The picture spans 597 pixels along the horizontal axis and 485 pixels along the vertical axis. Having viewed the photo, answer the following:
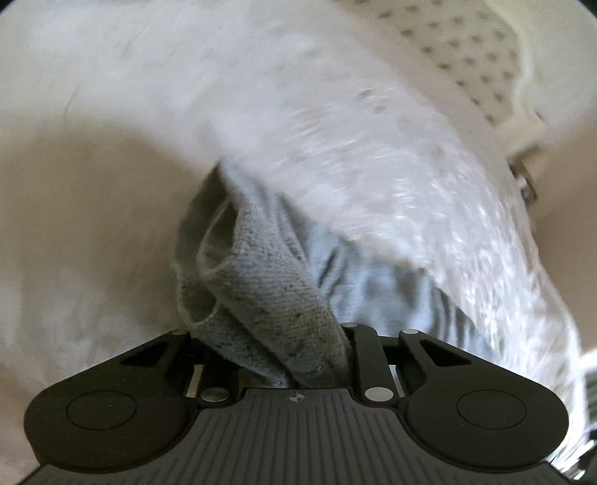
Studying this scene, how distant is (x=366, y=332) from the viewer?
98 millimetres

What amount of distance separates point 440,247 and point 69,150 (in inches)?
17.87

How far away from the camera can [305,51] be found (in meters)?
0.46

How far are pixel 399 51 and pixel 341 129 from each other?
115.2 cm

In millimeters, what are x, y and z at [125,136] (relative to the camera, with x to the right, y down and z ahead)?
(-142, -93, 183)

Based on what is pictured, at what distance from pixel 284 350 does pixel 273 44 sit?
518 millimetres

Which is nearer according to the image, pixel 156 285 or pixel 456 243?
pixel 156 285

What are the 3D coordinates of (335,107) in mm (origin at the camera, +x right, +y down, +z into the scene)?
(59, -222, 391)

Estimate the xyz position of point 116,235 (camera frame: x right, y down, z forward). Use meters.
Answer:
(-0.118, -0.009, 0.154)

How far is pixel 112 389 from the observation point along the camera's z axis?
53mm

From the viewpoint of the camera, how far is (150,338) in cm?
14.1

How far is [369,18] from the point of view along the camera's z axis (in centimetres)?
110.8

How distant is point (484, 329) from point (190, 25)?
0.68 meters

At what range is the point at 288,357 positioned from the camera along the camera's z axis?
0.08 m

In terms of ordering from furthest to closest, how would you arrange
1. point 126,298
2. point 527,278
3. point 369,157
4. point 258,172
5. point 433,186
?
1. point 527,278
2. point 433,186
3. point 369,157
4. point 258,172
5. point 126,298

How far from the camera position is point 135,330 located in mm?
138

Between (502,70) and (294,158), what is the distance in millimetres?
1769

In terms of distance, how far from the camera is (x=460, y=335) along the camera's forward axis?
30.2 centimetres

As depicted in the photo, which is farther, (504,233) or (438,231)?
(504,233)

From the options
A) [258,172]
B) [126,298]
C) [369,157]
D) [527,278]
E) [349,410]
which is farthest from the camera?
[527,278]

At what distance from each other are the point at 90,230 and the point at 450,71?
1.85 meters

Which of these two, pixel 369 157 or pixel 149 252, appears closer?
pixel 149 252

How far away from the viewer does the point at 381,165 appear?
0.37 metres
